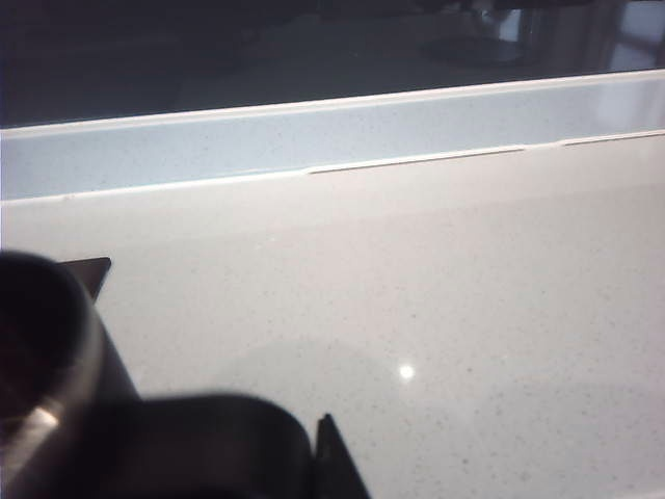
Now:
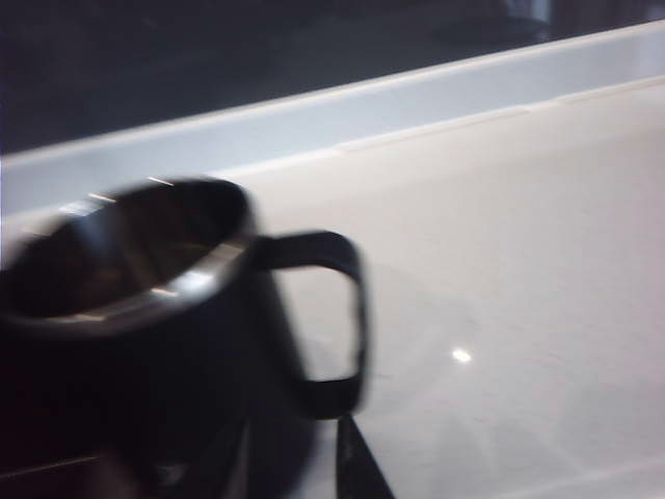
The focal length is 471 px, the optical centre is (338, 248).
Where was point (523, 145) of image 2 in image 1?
[520, 192]
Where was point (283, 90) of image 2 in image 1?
[247, 97]
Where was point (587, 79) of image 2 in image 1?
[589, 123]
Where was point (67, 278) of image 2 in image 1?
out of view
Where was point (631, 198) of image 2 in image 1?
[654, 279]
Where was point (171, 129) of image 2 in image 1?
[103, 129]
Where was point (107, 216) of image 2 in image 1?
out of view
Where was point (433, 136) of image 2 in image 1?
[417, 169]
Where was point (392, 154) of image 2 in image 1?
[369, 186]
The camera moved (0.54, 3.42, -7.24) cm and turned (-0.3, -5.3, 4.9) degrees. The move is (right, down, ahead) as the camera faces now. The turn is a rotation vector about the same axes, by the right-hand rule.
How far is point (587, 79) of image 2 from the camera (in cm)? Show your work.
In image 1: (589, 123)
Lens distortion: small
Corrected for the turn = (589, 123) rotated by (0.3, 5.3, -4.9) degrees = (636, 89)
Shift in x = 636 − 587 = 49 px
Pixels from centre = 636 − 338 = 298 px
Depth = (focal length × move right − pixels from centre × move ahead) ÷ shift = (471 × 0.54 − 298 × (-7.24)) ÷ 49 = (254.34 − (-2157.52)) ÷ 49 = 2411.86 ÷ 49 = 49.2 cm
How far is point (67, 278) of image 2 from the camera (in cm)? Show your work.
In image 1: out of view, so can't triangulate
Estimated depth ≈ 16.5 cm
